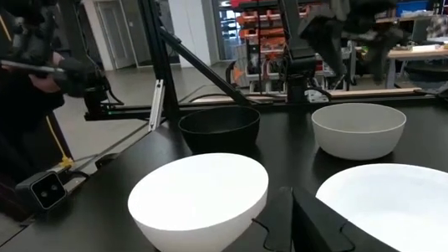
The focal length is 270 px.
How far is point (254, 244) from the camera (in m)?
0.061
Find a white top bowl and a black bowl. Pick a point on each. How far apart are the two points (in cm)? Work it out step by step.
White top bowl: at (426, 212), depth ≈ 28.2 cm
Black bowl: at (206, 124), depth ≈ 59.2 cm
Difference across the image ≈ 32.1 cm
Depth difference = 59.2 - 28.2 = 31.0 cm
Straight-line distance = √(difference across the image² + depth difference²) = √(32.1² + 31.0²) = 44.6 cm
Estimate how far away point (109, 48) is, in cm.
475.0
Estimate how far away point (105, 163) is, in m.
0.542
